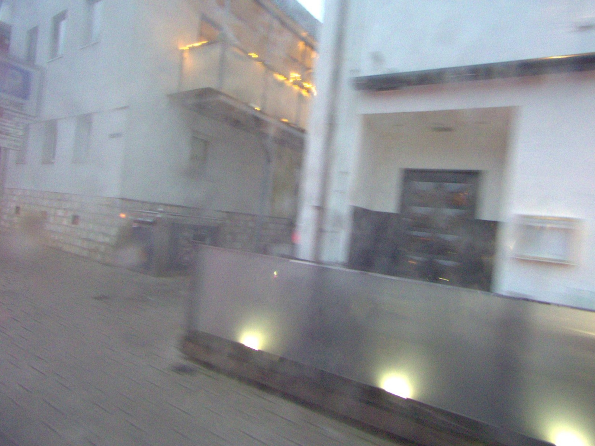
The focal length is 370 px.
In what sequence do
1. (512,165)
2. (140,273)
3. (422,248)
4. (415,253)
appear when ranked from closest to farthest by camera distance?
(512,165) < (415,253) < (422,248) < (140,273)

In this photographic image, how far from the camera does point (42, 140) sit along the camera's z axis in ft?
35.0

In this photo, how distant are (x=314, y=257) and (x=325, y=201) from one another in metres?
0.81

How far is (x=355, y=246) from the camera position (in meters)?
5.35

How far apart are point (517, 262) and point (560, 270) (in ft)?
1.35

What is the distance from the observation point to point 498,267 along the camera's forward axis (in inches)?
198

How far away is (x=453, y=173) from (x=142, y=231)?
624 centimetres

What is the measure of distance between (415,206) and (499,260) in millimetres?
1664

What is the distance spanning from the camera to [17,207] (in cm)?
1155

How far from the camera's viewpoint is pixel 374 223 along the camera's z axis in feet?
19.7

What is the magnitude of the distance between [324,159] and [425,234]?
77.7 inches

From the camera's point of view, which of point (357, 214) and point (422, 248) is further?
point (422, 248)

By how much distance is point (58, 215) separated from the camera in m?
9.80

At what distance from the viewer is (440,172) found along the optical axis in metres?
5.67

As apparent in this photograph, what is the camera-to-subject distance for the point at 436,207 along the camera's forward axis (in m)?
5.72

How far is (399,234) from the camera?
5.94 m

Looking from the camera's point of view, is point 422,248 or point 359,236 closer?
point 359,236

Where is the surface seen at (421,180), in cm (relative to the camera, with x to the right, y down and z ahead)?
(196, -64, 582)

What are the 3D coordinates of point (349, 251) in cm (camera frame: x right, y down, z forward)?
(75, 39, 522)

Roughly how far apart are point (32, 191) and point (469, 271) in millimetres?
11843

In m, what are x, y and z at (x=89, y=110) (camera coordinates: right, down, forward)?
(-5.09, -2.65, 9.01)

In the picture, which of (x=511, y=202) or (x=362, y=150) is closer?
(x=511, y=202)

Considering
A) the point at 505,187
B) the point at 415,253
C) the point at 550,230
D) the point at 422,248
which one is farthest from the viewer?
the point at 422,248
